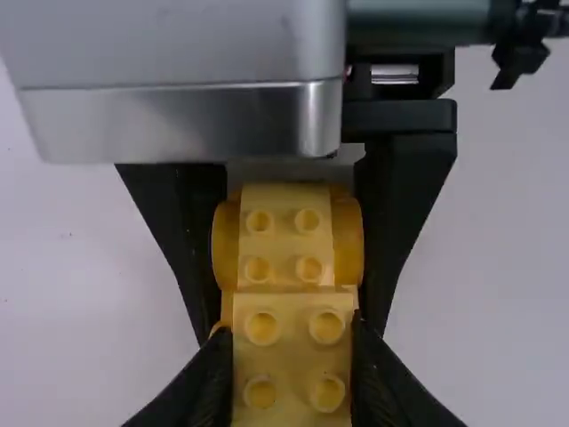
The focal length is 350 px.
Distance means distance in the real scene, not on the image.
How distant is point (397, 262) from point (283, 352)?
0.154ft

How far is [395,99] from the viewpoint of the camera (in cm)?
10.2

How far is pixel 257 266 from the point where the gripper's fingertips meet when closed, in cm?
2.4

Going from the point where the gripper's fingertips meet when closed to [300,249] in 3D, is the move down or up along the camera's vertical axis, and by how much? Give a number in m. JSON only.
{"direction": "up", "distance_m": 0.025}

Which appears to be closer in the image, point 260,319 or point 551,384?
point 260,319

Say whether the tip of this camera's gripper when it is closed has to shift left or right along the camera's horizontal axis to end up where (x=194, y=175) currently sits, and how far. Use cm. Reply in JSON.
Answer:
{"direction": "left", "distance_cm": 3.1}

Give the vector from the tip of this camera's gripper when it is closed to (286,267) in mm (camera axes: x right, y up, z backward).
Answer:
(-2, 20, -7)

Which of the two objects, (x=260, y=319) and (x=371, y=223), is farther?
(x=371, y=223)

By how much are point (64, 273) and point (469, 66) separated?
0.760ft

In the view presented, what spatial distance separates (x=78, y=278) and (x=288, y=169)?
109 mm

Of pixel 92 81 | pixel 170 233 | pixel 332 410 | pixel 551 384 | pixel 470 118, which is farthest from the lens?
pixel 470 118

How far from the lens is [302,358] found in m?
0.09

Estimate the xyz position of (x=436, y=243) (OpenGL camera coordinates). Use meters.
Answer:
(0.065, -0.012, -0.155)

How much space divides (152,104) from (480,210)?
0.15 m

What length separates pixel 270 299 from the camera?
0.09 metres

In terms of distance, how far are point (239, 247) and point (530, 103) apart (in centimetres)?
17.3

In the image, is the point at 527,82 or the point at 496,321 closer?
the point at 496,321

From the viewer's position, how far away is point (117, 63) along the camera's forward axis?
0.06 meters

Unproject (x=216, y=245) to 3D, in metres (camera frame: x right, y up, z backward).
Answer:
(-0.024, -0.009, -0.110)

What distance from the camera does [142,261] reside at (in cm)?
15.8

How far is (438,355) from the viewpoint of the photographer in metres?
0.14

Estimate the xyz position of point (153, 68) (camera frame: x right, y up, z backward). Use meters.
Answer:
(-0.025, 0.026, -0.061)

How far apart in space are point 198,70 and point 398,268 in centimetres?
8.3

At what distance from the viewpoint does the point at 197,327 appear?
4.94 inches

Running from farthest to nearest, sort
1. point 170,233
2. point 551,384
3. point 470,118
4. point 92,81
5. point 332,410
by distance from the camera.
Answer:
1. point 470,118
2. point 551,384
3. point 170,233
4. point 332,410
5. point 92,81

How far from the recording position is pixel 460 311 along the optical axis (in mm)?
144

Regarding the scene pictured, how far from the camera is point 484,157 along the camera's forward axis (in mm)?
169
